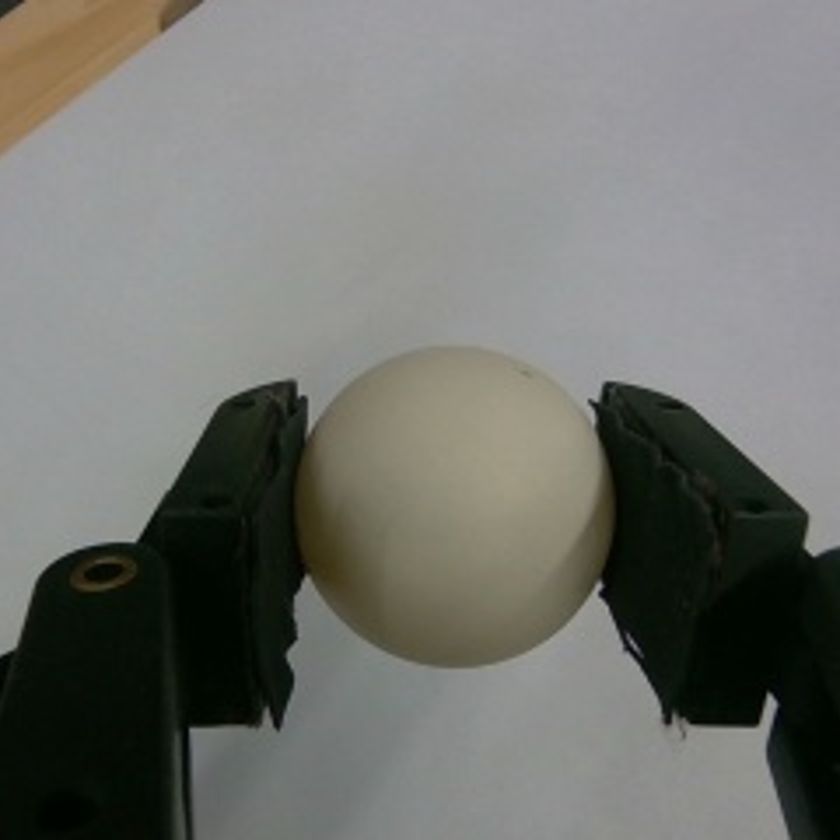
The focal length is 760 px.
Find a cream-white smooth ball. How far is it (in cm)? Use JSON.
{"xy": [453, 481], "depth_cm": 8.0}
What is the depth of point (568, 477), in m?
0.085
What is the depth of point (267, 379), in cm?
25.1
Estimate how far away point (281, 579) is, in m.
0.087
